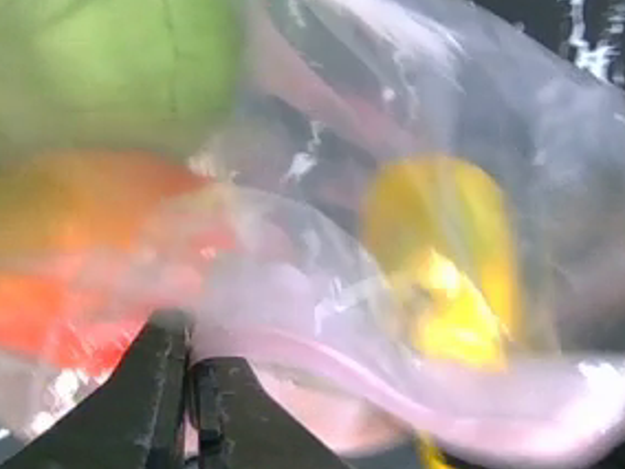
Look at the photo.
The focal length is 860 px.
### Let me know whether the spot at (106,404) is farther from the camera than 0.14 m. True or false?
false

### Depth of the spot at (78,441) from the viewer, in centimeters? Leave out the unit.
8.6

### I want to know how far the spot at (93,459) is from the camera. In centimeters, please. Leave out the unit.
8.1

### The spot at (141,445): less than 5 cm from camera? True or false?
false

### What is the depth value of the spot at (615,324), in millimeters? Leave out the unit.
233

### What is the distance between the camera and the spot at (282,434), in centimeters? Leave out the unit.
9.2

